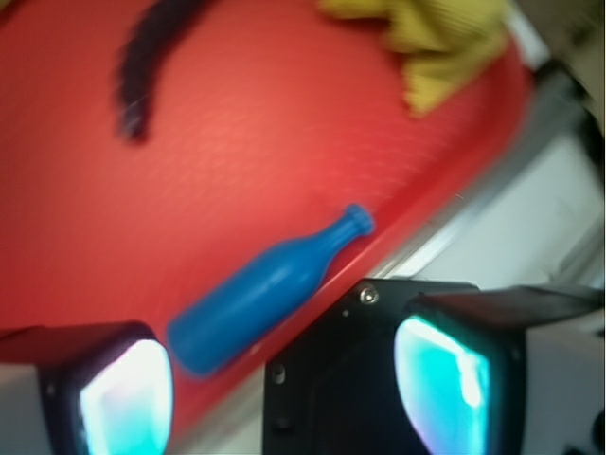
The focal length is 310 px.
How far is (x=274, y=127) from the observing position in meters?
0.169

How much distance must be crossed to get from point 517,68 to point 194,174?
19.6 centimetres

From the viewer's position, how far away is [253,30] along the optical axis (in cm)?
16.8

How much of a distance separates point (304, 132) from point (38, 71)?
0.153 metres

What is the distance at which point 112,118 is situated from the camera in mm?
162

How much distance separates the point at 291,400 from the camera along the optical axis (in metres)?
0.148

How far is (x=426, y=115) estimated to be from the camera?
17.5 cm

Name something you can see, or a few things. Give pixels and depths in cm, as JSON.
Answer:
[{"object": "bottle", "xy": [260, 298], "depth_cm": 13.8}]

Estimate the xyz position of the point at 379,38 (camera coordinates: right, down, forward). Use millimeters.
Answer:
(52, -111, 173)

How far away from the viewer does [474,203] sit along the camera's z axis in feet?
0.580

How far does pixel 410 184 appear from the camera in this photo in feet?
0.565

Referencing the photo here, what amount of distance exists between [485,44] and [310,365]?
0.645 ft

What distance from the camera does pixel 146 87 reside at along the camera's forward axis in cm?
16.2

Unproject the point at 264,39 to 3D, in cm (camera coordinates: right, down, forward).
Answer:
(-1.3, -10.6, 16.8)

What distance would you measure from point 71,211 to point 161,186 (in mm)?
50
